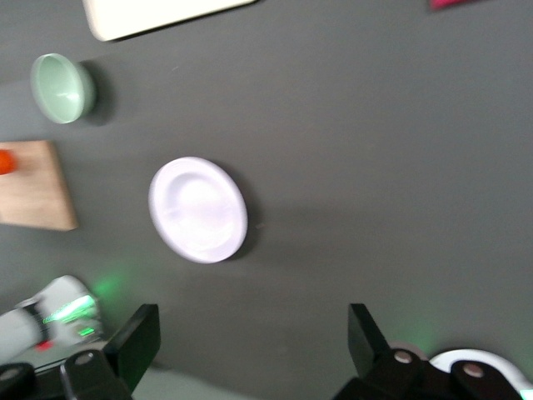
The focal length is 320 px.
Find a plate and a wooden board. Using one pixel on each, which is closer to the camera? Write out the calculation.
Plate: pixel (198, 214), depth ≈ 67.9 cm
Wooden board: pixel (34, 195), depth ≈ 89.9 cm
Comparison: 67.9 < 89.9
Closer: plate
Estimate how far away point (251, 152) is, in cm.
59.1
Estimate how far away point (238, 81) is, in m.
0.557
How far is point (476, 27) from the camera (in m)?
0.407
